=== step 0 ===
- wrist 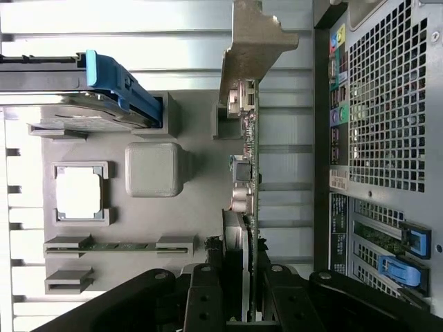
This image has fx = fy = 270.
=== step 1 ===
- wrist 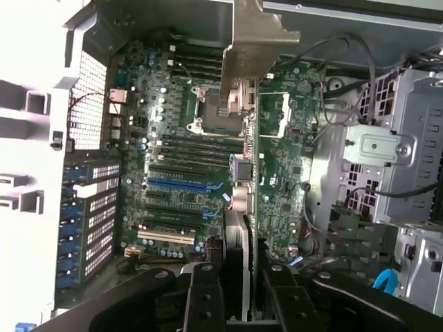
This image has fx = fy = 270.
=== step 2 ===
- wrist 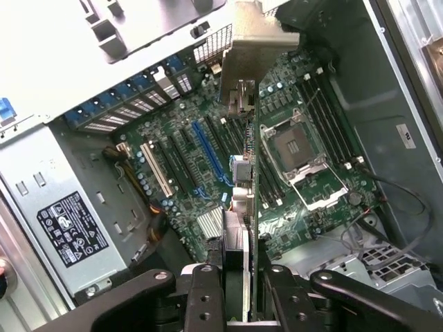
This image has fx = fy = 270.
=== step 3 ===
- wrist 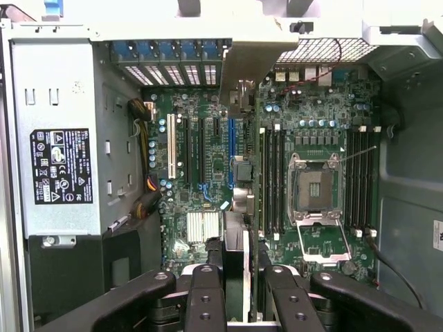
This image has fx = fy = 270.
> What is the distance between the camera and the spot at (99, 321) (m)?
0.079 metres
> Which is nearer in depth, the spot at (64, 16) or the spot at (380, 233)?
the spot at (64, 16)
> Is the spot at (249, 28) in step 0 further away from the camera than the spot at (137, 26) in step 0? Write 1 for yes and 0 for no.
0
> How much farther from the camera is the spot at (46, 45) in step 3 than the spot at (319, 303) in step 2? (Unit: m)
0.125 metres
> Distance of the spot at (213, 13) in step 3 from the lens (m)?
0.376 metres
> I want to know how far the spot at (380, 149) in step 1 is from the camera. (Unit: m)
0.331 metres
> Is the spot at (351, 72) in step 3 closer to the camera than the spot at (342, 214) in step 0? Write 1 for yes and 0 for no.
0
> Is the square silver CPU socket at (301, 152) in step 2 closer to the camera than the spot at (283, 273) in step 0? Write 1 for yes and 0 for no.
0
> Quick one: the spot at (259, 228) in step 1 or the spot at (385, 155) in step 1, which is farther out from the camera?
the spot at (259, 228) in step 1
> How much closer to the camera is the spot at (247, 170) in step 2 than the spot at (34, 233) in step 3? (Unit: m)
0.090 metres
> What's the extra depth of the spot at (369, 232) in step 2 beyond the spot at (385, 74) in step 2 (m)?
0.163 metres
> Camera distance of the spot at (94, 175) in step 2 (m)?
0.305 metres
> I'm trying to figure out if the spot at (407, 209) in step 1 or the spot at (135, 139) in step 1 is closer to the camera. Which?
the spot at (407, 209) in step 1
